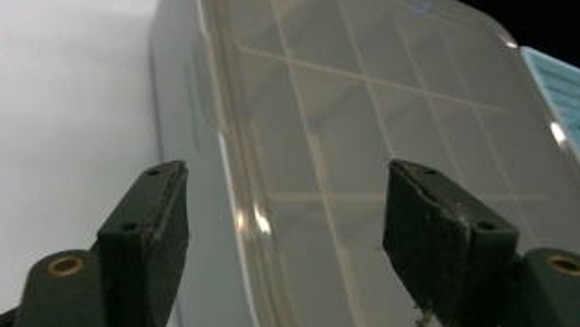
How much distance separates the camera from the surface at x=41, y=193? Roughly 17.3 cm.
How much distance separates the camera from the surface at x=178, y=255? Roughly 8.6 cm.
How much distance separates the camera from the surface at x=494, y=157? Roughly 29.9 cm.
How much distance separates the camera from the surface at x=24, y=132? Roughly 18.0 cm.
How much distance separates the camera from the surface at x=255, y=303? Roughly 12.0 cm.
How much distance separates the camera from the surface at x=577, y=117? Roughly 56.8 cm.
